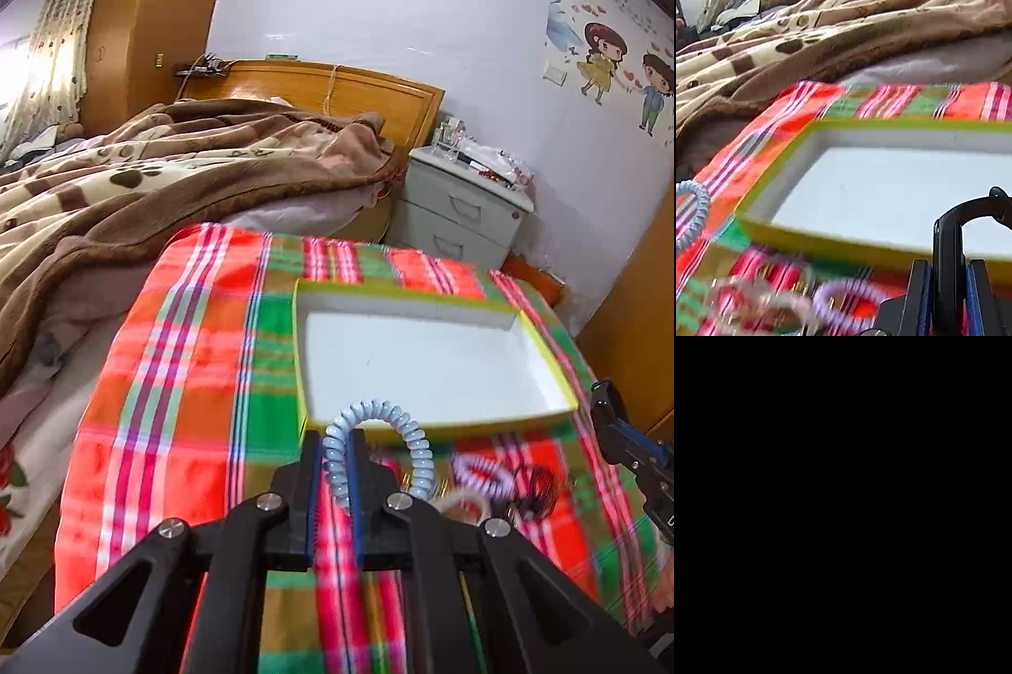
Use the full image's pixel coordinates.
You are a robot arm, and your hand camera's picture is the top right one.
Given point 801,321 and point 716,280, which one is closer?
point 801,321

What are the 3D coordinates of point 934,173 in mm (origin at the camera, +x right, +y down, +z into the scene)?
(80, 5, 300)

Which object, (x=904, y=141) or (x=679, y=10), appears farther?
(x=679, y=10)

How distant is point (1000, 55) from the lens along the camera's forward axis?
26.71 inches

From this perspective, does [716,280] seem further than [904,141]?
No

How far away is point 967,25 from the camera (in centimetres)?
65.5

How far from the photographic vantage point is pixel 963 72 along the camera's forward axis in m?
0.65

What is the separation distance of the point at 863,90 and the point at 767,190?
0.23 metres

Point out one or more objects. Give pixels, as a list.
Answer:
- lilac spiral tie (850,302)
- black wristband (1004,257)

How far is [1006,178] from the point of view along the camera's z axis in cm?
26.9

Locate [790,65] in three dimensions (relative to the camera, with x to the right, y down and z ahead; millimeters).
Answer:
(-109, -193, 638)

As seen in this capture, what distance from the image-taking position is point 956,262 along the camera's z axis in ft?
0.36

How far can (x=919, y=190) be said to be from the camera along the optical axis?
0.945 feet

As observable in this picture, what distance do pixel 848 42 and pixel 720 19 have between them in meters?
1.99

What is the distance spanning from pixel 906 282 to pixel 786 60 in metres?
0.53

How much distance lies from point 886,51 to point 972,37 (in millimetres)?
184

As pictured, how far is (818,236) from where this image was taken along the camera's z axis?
0.24 m

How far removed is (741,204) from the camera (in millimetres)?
291
